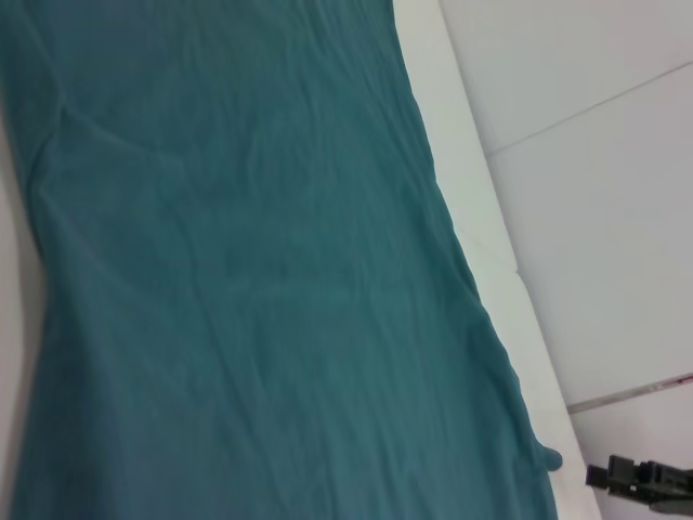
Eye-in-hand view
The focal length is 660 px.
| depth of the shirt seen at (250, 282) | 330 millimetres |
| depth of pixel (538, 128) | 952 millimetres |
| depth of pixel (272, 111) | 421 millimetres |
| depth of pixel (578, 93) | 934 millimetres |
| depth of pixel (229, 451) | 271 millimetres |
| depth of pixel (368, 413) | 385 millimetres |
